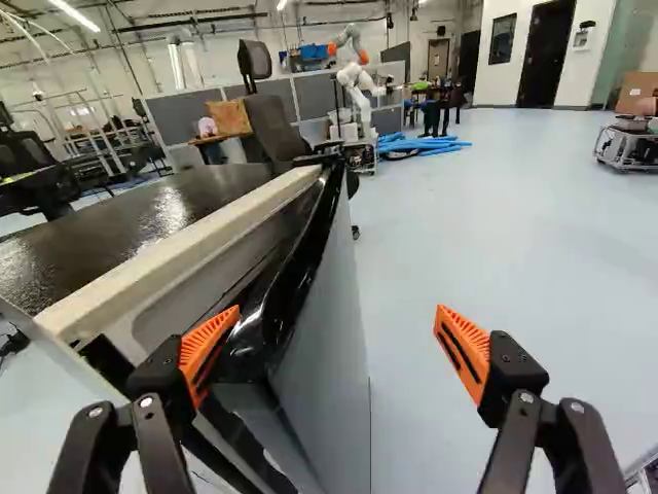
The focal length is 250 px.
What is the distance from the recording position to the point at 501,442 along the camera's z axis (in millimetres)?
88

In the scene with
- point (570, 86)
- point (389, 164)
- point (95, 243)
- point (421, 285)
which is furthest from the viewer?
point (570, 86)

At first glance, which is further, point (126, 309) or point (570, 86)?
point (570, 86)

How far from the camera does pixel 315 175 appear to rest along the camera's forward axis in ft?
1.521

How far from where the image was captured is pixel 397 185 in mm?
2675

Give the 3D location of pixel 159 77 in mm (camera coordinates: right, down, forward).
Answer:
(-3915, -3932, 5243)

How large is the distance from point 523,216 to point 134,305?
2.240 m

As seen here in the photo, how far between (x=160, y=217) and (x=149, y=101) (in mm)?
3216

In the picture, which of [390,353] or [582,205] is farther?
[582,205]

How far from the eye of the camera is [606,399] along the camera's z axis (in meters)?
0.767

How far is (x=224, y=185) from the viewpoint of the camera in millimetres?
438

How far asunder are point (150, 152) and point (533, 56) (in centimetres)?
838.8

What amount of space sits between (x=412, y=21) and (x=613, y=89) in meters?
5.047

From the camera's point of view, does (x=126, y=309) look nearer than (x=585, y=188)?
Yes

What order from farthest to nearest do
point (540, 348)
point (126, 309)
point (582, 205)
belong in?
point (582, 205), point (540, 348), point (126, 309)

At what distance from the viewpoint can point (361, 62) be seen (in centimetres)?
353.6

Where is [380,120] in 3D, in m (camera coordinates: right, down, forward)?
(0.630, -2.040, 3.658)

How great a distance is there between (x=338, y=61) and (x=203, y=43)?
13.447 feet

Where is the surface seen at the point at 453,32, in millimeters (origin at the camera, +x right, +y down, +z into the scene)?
(3299, -6447, 6859)

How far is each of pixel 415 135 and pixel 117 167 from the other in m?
5.239

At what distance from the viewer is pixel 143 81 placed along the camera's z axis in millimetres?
5162

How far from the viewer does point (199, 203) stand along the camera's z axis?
0.371m

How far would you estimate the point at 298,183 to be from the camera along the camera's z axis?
41.9 centimetres
